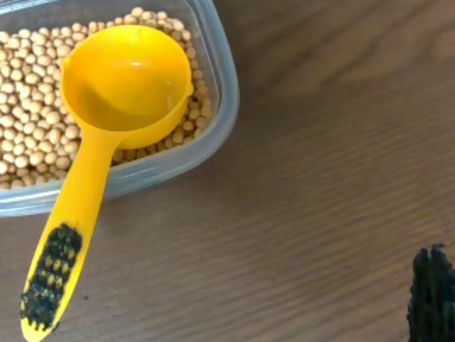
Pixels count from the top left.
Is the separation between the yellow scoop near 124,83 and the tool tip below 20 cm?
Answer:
yep
